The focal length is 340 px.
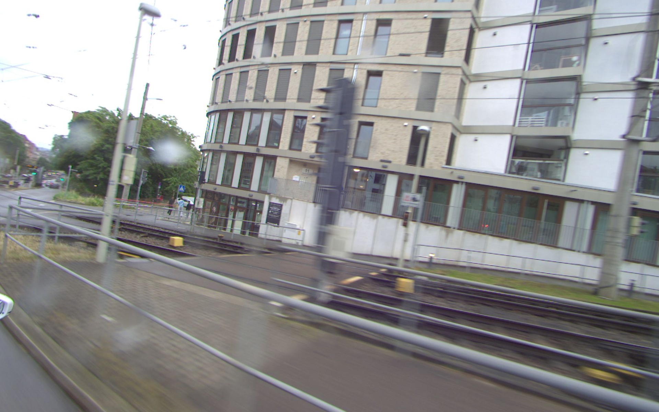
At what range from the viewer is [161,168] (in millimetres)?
54138

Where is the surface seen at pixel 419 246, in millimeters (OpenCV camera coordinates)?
(3590, 1232, 13799)

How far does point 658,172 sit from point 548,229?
999 cm

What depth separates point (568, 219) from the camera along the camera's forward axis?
16475 millimetres

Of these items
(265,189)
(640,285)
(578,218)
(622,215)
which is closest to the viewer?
(622,215)

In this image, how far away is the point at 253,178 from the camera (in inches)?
880

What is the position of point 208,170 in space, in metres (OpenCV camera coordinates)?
(-9.15, -3.19, 25.27)

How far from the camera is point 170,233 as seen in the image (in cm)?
1712

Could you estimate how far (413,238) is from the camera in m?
16.0

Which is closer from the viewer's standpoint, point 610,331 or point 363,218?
point 610,331

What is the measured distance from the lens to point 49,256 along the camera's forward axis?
6.63 m

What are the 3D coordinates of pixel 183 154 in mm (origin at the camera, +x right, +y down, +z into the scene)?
(-21516, -8571, 49485)

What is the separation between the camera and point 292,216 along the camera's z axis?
18.5 meters

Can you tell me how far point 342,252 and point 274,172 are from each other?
17.5 metres

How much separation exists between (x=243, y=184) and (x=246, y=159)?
2526 mm

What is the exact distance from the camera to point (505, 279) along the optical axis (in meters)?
12.3

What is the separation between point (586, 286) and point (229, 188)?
20357mm

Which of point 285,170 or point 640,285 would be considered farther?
point 285,170

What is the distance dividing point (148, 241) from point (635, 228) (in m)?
17.1

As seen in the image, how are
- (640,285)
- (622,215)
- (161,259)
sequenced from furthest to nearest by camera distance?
1. (640,285)
2. (622,215)
3. (161,259)

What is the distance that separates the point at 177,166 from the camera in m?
56.7

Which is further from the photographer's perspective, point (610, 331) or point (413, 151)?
point (413, 151)

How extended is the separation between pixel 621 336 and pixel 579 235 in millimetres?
10969
